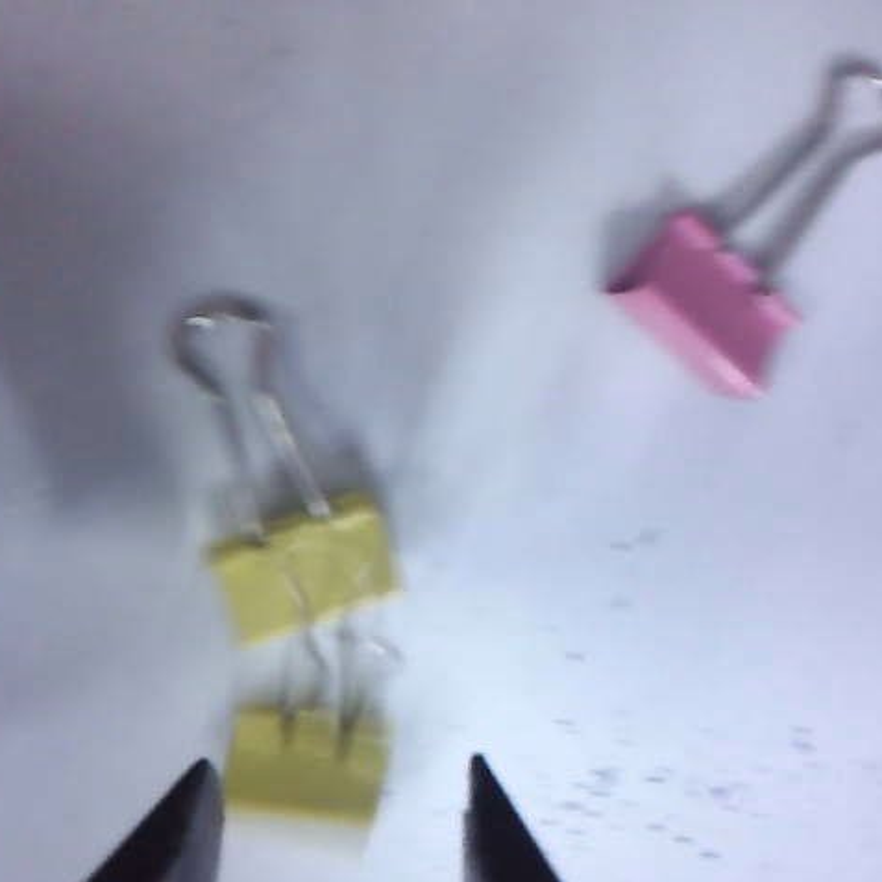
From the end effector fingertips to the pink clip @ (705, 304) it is 0.080 m.
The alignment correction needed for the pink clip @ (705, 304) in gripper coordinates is 0.048 m right and 0.035 m up.
